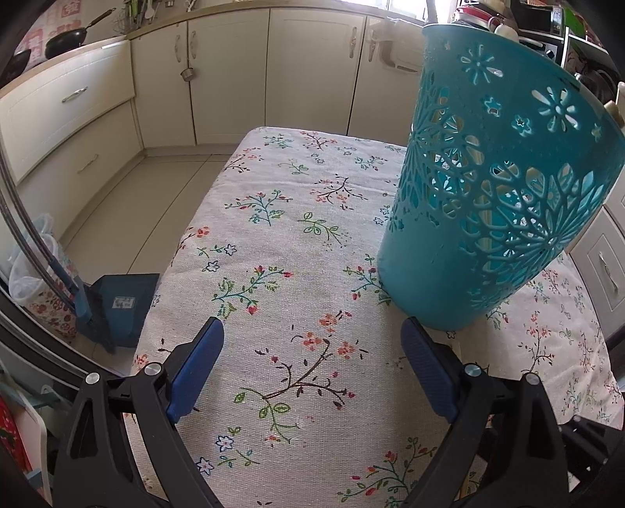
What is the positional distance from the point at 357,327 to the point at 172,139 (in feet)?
4.271

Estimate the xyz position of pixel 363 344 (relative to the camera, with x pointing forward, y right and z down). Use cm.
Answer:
(13.1, 3.1, 5.3)

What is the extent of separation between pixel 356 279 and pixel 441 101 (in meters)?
0.121

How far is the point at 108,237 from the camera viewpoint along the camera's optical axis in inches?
27.30

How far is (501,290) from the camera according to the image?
94 mm

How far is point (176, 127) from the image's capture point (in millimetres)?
944

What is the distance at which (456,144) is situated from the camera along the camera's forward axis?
0.072 m

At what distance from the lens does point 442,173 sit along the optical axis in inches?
3.34

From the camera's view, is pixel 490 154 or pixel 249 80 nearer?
pixel 490 154

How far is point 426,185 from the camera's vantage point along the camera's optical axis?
9.6 centimetres

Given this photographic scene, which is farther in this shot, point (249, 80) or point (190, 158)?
point (190, 158)

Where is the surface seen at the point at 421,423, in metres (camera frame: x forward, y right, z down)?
(0.098, 0.062, 0.094)

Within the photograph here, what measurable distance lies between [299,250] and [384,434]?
0.132 meters

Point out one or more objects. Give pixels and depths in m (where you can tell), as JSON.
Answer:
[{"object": "tall blue bin", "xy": [496, 187], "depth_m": 0.065}, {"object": "black pan", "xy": [66, 37]}, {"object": "pale tile floor", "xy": [129, 203], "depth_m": 0.821}, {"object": "desk", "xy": [273, 242], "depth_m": 0.174}, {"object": "blue dustpan", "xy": [116, 305], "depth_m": 0.512}]

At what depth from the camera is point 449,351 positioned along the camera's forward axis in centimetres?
7.7

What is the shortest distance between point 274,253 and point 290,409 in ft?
0.339

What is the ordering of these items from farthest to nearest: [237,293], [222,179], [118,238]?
[118,238] > [222,179] > [237,293]

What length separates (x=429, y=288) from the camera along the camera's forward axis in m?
0.121
